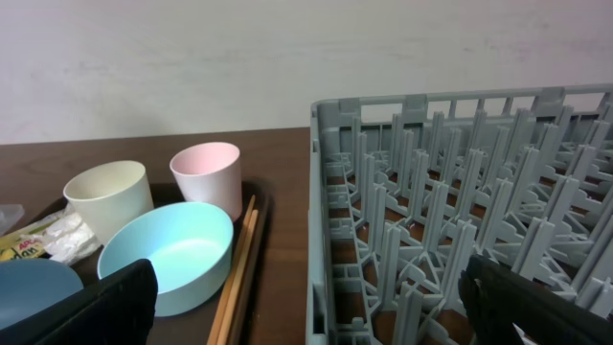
Projected onto the approach axis, the distance from the fingertips to the pink cup at 217,156 comes to twenty-eight centimetres.
The gap from the gripper tips to the light-blue bowl at 177,236 is around twenty-eight centimetres.
Along the tool axis, the large deep-blue round plate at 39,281 sits beyond the tool tip by thirteen centimetres.
The gap from the gripper tips to the white cup at 113,197 is around twenty-seven centimetres.
For the fingers to line up with the large deep-blue round plate, the hand should shift twenty-three centimetres to the left.
The lateral offset of the pink cup at 217,156 from the gripper fingertips is eleven centimetres to the left.
